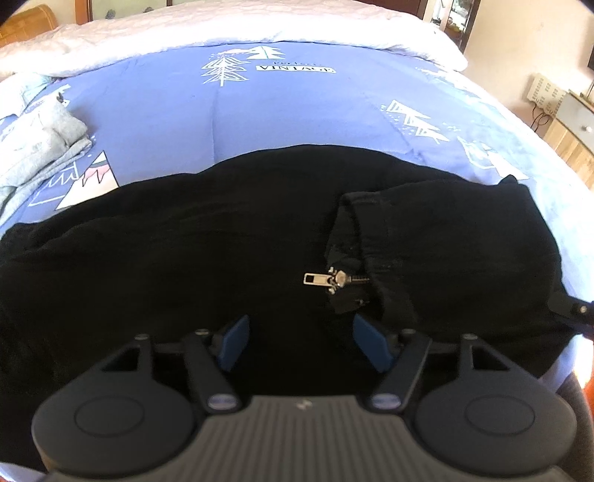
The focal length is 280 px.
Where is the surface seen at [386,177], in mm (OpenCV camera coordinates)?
(67, -62, 211)

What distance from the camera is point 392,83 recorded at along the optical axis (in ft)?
1.642

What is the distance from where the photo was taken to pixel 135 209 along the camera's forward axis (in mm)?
179

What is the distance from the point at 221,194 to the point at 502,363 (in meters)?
0.194

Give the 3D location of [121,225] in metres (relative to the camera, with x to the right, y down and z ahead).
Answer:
(-0.128, -0.020, 0.164)

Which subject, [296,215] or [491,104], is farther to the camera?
[491,104]

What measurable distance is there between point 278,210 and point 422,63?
931 millimetres

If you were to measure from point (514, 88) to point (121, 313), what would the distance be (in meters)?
2.166

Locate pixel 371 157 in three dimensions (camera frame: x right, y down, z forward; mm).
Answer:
(57, -83, 222)

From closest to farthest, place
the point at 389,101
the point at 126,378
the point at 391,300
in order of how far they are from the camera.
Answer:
the point at 126,378
the point at 391,300
the point at 389,101

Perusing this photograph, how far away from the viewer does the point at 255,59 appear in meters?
0.500

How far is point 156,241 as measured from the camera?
0.535ft

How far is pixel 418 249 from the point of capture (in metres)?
0.169

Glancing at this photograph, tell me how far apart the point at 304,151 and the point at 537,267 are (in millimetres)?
231

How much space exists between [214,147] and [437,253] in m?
0.246

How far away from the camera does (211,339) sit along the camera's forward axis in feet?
0.320

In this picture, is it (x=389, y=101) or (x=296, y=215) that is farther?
(x=389, y=101)

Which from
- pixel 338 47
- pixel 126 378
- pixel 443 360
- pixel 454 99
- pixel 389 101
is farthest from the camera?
pixel 338 47

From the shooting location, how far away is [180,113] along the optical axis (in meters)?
0.325

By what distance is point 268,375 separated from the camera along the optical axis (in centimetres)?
13.1

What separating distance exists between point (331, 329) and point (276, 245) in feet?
0.204

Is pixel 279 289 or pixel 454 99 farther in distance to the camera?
pixel 454 99

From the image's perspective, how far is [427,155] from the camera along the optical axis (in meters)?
0.322
